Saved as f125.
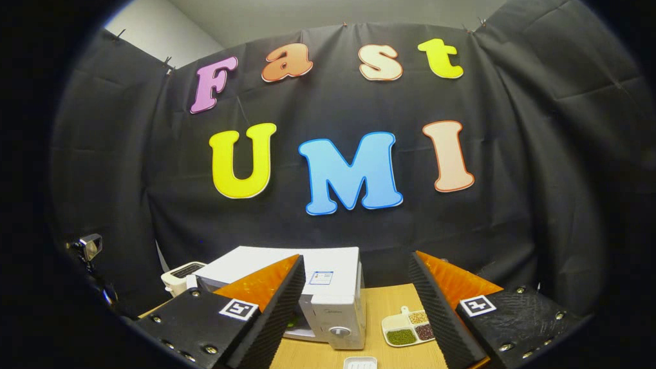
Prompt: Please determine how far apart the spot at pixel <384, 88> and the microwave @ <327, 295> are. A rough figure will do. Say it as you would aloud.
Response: Seventy-seven centimetres.

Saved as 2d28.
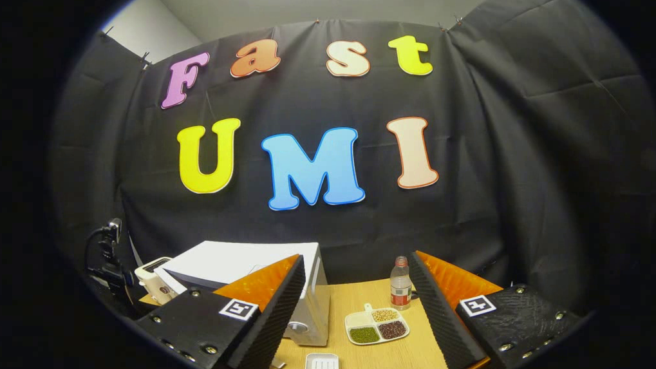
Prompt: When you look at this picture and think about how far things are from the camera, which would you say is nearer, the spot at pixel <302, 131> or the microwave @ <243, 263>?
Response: The microwave @ <243, 263>.

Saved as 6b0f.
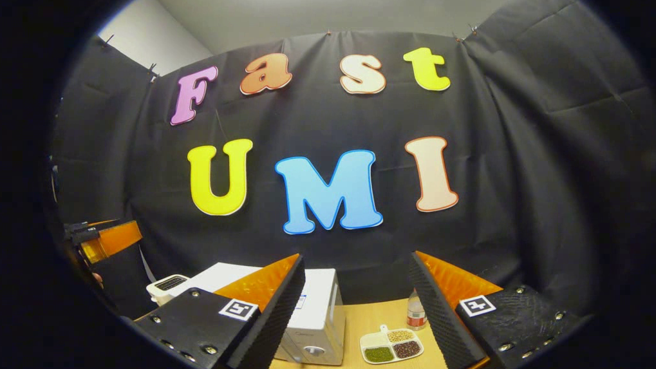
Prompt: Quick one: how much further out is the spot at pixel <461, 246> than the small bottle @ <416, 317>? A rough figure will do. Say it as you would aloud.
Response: Twenty centimetres.

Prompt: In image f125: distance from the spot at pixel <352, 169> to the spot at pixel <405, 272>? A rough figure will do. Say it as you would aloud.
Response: Forty-seven centimetres.

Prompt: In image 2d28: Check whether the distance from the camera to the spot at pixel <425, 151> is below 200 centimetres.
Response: Yes.

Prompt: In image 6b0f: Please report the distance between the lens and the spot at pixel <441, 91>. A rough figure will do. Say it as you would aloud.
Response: Sixty-four centimetres.

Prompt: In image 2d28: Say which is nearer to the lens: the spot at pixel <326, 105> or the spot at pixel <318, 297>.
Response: The spot at pixel <318, 297>.

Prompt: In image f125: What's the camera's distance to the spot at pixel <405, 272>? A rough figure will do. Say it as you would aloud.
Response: Sixty-five centimetres.

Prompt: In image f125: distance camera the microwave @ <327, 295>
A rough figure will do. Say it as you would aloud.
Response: Thirty-four centimetres.

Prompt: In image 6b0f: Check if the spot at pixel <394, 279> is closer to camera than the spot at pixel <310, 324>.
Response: No.

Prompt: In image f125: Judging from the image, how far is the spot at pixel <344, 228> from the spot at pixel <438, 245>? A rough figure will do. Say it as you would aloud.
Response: Thirty-five centimetres.

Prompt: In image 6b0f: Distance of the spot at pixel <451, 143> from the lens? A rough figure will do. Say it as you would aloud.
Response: Sixty-three centimetres.

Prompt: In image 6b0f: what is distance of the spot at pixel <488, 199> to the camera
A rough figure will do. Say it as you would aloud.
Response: Fifty-eight centimetres.

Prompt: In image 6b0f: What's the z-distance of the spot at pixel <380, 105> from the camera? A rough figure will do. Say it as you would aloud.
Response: Sixty-seven centimetres.

